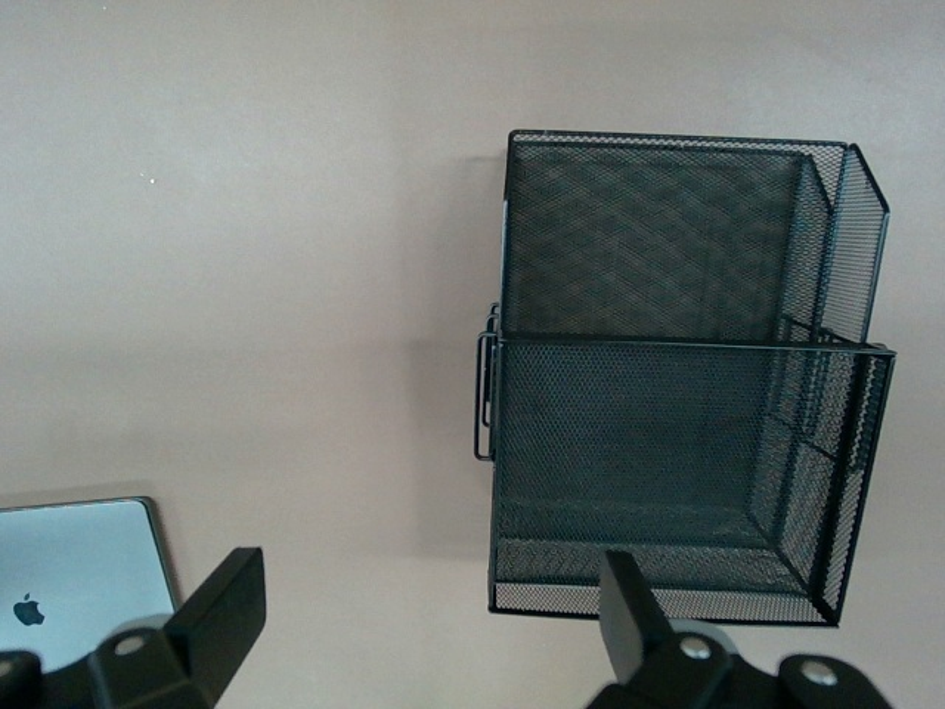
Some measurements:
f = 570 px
Moving straight along its axis, the tool tip reaches the level of the basket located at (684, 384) after 34.5 centimeters.
To grasp the basket, the jaws have to slide right.
